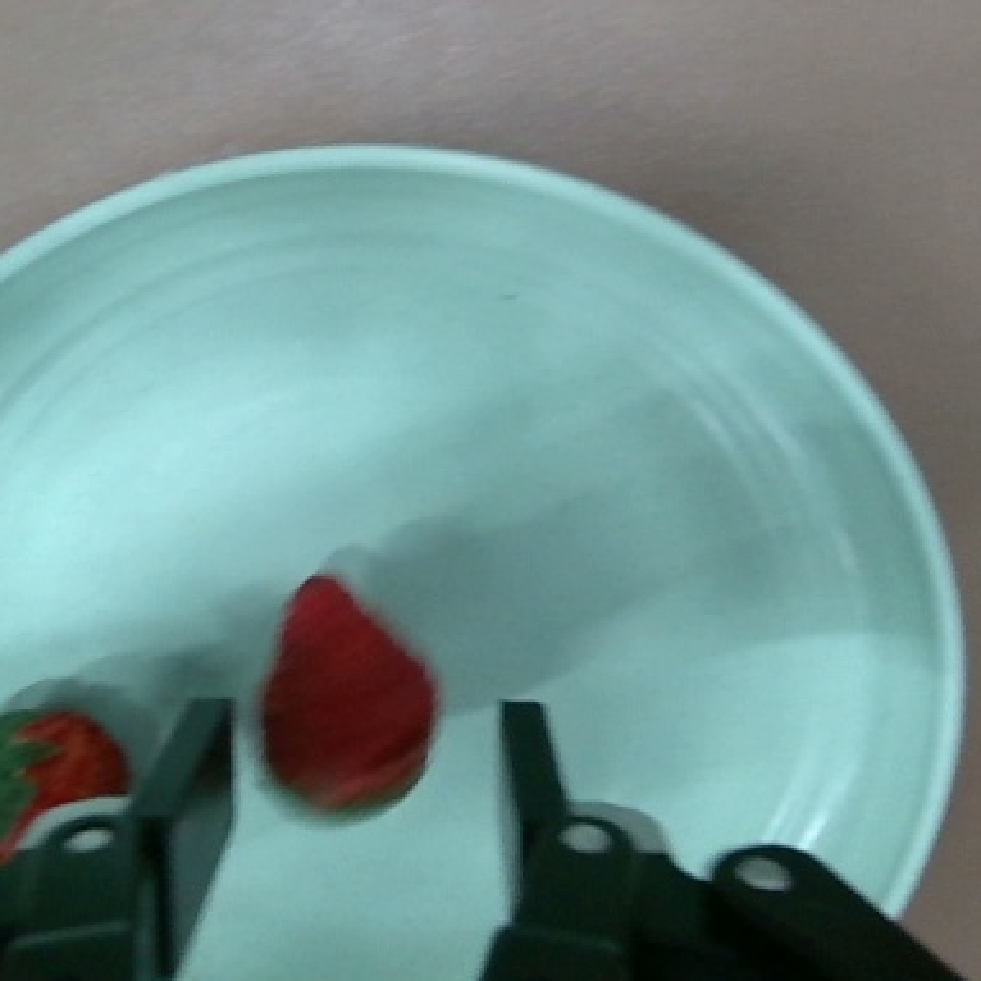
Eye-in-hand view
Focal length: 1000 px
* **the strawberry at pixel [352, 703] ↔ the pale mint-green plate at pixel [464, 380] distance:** 56 millimeters
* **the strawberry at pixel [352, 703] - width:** 28 millimeters
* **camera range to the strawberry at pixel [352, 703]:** 155 millimeters
